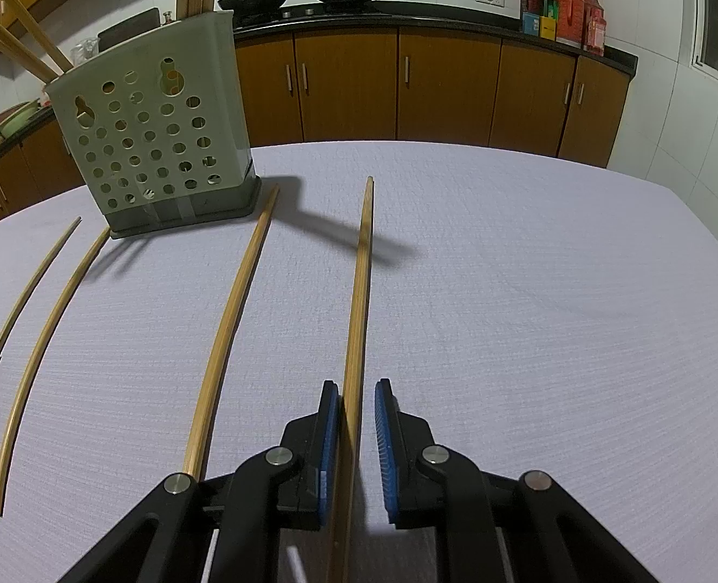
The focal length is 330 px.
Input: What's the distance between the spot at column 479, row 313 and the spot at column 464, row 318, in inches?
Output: 0.4 inches
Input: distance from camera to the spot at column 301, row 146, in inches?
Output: 12.2 inches
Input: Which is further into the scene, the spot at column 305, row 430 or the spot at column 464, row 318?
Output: the spot at column 464, row 318
